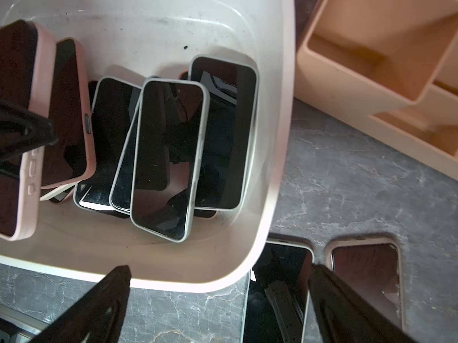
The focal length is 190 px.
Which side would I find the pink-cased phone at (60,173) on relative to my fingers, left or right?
left
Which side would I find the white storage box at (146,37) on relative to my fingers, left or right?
left
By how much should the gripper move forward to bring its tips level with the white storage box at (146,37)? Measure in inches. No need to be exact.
8 inches
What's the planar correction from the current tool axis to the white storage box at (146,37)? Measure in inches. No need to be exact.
3 inches left, 5 inches up
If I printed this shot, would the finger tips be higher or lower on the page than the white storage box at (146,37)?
lower
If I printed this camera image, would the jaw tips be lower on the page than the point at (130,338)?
no
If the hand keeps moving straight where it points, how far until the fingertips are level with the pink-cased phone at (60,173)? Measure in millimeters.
119 millimeters
